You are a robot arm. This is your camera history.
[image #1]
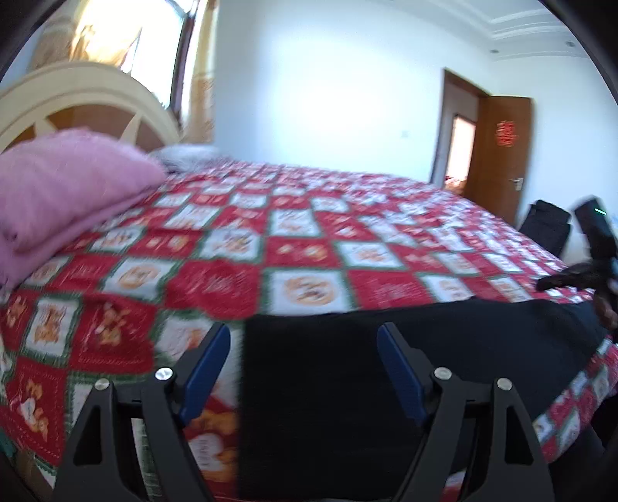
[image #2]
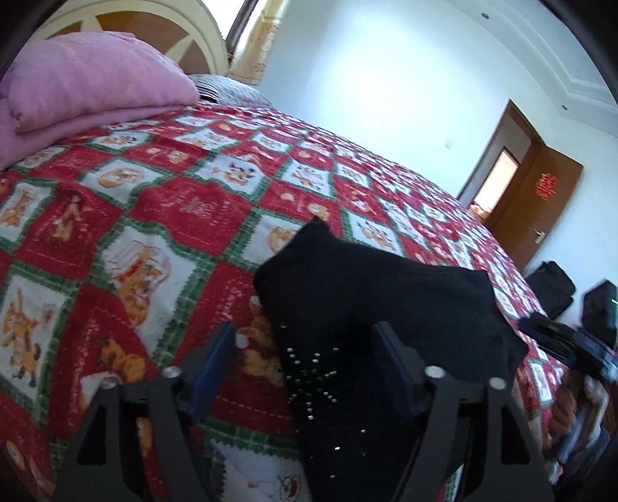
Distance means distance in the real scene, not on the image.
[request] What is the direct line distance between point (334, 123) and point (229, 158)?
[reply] 2086 millimeters
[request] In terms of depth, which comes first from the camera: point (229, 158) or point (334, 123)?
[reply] point (229, 158)
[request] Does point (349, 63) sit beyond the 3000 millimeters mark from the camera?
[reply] no
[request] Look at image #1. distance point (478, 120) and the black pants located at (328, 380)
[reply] 3611 millimeters
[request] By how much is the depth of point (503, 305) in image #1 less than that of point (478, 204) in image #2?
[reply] 3388 millimeters
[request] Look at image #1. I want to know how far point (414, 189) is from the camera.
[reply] 1086 millimeters
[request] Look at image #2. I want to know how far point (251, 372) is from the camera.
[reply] 111 millimeters
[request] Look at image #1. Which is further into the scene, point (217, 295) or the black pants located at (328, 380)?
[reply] point (217, 295)
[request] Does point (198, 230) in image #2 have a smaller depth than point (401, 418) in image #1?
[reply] no
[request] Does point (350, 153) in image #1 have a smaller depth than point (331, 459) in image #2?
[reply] no
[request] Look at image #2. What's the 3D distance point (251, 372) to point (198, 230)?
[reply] 110 millimeters
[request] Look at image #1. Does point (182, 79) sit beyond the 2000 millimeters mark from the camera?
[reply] no
